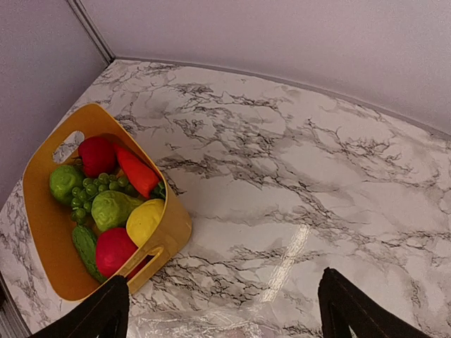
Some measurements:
- With the camera held level facing north, which way from centre lies the pepper seen at [143, 179], east or west?
= west
- Which direction, right or left, do you sweep the red fruit seen at [96, 151] to get it farther from the gripper, as the camera sees it?
= left
- With columns numbered from the left edge, is the column shift that would bring the red fruit seen at [96, 151] to the centre positive or negative?
= positive
